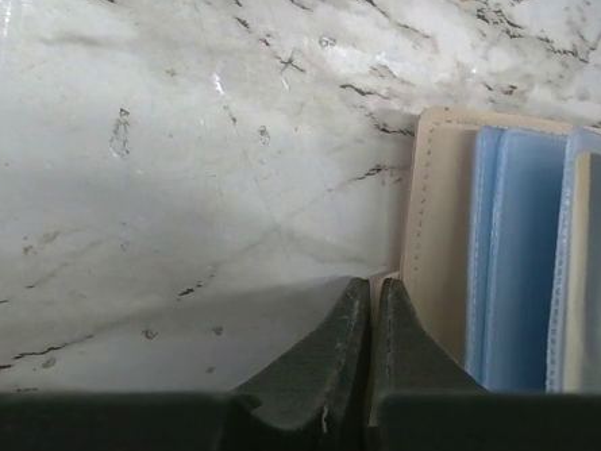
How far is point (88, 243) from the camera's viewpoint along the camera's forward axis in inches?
4.99

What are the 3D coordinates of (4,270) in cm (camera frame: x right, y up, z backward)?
(-5.5, -0.9, -12.2)

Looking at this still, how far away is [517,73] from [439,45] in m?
0.029

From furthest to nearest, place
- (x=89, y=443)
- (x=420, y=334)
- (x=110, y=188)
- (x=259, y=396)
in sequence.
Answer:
(x=110, y=188) > (x=420, y=334) > (x=259, y=396) > (x=89, y=443)

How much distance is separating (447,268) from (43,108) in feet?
0.324

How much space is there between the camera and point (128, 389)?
0.454ft

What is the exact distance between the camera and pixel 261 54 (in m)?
0.133

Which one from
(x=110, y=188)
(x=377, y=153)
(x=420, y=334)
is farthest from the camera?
(x=377, y=153)

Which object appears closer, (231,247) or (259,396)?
(259,396)

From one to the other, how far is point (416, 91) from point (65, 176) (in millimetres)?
84

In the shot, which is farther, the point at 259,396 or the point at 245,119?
the point at 245,119

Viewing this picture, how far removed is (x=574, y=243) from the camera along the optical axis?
0.112 meters

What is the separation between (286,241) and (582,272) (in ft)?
0.223

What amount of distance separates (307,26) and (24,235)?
73mm

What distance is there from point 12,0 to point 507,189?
0.351 ft

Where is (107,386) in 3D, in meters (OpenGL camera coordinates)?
(-0.040, -0.034, -0.133)

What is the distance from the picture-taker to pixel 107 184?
0.126 meters

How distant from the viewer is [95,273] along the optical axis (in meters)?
0.128

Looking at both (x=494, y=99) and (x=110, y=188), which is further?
(x=494, y=99)

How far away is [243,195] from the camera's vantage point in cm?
13.7

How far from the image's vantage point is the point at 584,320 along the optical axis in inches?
4.48

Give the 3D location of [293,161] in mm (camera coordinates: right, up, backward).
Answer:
(-1, 15, -140)

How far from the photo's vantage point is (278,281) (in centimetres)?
14.4
